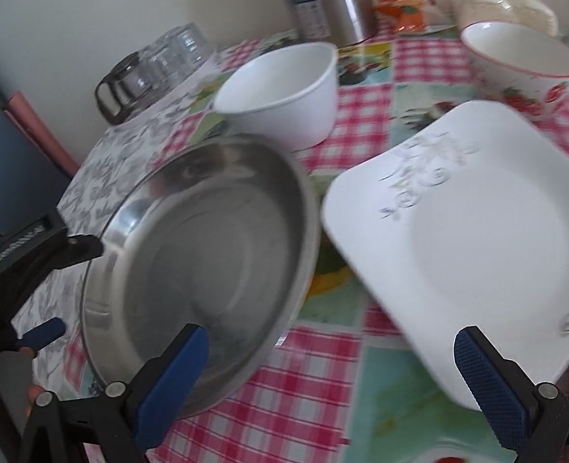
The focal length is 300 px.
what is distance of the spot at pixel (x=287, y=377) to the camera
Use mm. around 157 millimetres
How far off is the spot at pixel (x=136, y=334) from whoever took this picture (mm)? around 220 millimetres
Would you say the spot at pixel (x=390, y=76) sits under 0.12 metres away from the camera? no
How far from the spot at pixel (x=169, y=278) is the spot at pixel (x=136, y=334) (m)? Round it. around 0.06 metres
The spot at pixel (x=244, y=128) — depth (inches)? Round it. around 10 inches
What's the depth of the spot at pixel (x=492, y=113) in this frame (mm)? around 164 millimetres
